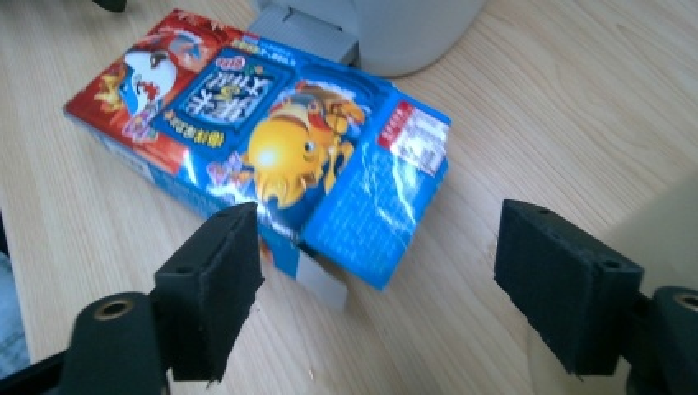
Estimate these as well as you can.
(1) closest to cam between the surface at x=50, y=229 and the surface at x=185, y=191?
Solution: the surface at x=185, y=191
(2) Which is the far one, the surface at x=167, y=81 or the surface at x=353, y=145?
Solution: the surface at x=167, y=81
(3) Estimate the distance from the camera to the surface at x=137, y=96.
Solution: 18.8cm
(4) What is the true 3D distance from the surface at x=353, y=145 to the surface at x=167, y=81?
Solution: 11.1cm
(5) Tell me how far into the scene the surface at x=641, y=227 sits, measured from the camera.
Solution: 19.5cm
(6) At what distance from the camera does the surface at x=23, y=329 appear?
Solution: 19.0cm
(7) distance the surface at x=641, y=227 and the surface at x=137, y=96
Solution: 28.2cm
